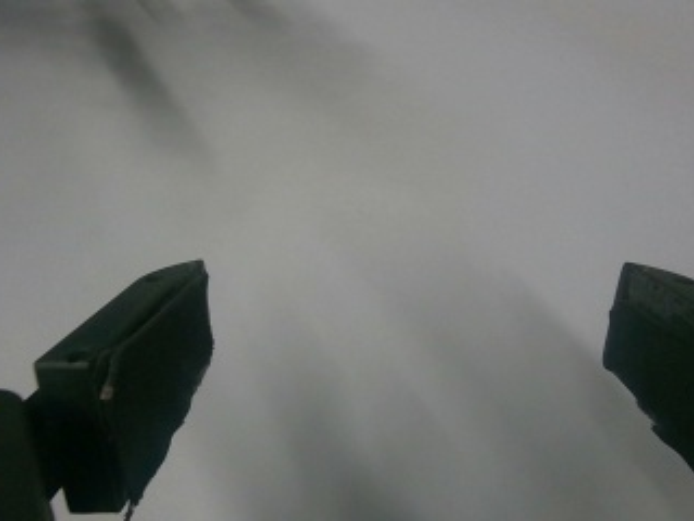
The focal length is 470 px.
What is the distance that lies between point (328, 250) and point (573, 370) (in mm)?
97

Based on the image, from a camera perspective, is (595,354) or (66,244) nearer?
(595,354)

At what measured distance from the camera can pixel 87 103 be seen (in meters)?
0.258

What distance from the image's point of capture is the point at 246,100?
0.250 meters

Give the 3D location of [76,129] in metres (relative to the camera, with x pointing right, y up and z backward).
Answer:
(-0.139, 0.068, -0.245)

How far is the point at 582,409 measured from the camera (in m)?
0.143

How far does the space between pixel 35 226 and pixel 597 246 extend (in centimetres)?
23.3

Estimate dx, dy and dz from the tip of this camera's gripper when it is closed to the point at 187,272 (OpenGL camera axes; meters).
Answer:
(-0.041, 0.004, 0.025)

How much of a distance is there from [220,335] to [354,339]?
0.156 feet

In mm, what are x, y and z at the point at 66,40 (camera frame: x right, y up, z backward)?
(-178, 140, -301)

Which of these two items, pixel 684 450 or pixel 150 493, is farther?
pixel 150 493

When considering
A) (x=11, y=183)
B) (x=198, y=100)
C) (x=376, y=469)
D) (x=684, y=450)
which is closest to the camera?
(x=684, y=450)

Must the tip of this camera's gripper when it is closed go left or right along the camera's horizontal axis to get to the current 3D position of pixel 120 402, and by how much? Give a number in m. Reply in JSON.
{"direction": "left", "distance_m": 0.043}

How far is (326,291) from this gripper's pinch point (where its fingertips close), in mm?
66

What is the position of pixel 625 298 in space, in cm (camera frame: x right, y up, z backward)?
(5.1, -0.7, -8.4)

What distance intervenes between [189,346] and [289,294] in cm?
9.2

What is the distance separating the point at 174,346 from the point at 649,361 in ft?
0.262

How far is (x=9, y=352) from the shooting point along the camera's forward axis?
0.169 meters

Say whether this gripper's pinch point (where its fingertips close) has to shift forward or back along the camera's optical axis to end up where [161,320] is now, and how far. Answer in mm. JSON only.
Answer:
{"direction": "back", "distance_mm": 37}

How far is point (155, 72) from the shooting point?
0.273 metres

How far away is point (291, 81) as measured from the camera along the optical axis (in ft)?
0.849

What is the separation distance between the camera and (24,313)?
0.179 m

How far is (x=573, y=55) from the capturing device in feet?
0.847

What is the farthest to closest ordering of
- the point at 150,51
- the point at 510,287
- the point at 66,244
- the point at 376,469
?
the point at 150,51
the point at 66,244
the point at 510,287
the point at 376,469

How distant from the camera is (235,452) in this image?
0.469 feet

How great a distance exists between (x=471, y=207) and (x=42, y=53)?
0.918 ft

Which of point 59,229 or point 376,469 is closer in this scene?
point 376,469
